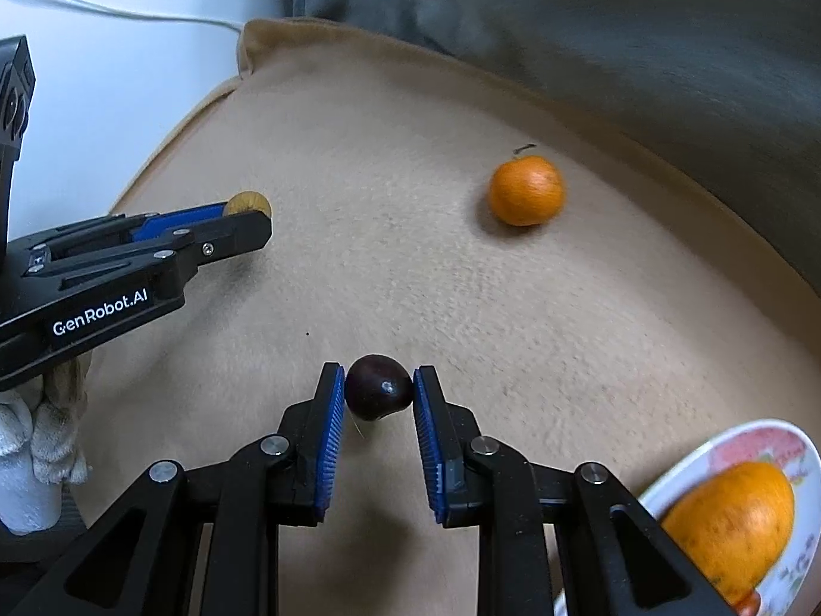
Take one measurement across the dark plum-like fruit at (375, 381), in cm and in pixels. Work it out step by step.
True size: about 2.2 cm
Edges: (365, 355), (388, 415)
Size in the image = sqrt((388 - 365)^2 + (415 - 355)^2) = 64 px
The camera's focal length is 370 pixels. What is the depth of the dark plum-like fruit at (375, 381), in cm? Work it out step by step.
Distance = focal length * true size / size in the image = 370 * 2.2 / 64 = 12.7 cm
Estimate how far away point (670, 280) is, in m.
0.140
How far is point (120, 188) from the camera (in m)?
0.264
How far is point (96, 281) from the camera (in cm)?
8.2
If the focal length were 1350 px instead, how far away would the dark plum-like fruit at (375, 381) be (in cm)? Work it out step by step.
Distance = focal length * true size / size in the image = 1350 * 2.2 / 64 = 46.4 cm
